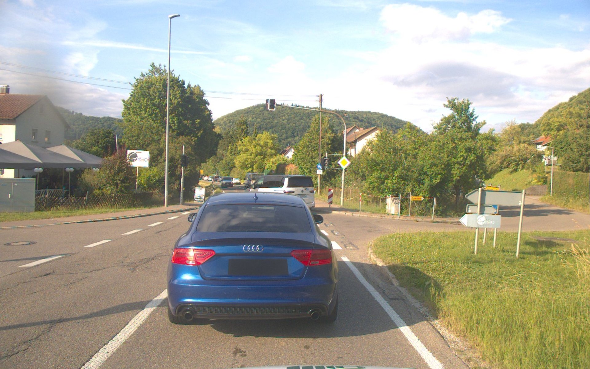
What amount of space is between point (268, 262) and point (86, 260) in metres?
6.75

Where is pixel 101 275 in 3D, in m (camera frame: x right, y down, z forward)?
(-3.29, 1.49, 8.24)

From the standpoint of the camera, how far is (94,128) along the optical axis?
49327 millimetres

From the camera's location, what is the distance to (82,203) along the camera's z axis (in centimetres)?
3072

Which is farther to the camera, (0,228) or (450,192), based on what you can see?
(450,192)

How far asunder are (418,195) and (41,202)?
63.9 feet

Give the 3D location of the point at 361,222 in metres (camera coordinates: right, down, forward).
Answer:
(2.67, 1.66, 21.35)

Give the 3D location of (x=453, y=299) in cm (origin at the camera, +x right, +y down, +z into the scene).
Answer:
(197, 144, 636)

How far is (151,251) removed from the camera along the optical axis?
36.9ft

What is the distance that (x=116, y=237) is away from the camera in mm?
14598

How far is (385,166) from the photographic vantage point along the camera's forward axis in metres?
27.9

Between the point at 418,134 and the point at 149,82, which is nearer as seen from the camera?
the point at 418,134

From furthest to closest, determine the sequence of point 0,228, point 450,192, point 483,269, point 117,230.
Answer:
1. point 450,192
2. point 0,228
3. point 117,230
4. point 483,269

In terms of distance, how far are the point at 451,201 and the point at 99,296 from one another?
2764 cm

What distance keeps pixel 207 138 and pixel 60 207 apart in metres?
48.2

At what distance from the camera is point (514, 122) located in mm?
79177

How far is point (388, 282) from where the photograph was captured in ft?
26.4

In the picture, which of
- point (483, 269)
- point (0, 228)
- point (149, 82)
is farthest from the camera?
point (149, 82)

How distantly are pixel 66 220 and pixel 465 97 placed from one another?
21.7m

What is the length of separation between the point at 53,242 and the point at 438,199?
20244mm

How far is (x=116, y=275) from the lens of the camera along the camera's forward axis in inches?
326

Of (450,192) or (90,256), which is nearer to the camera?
(90,256)

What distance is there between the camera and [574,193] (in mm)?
40442
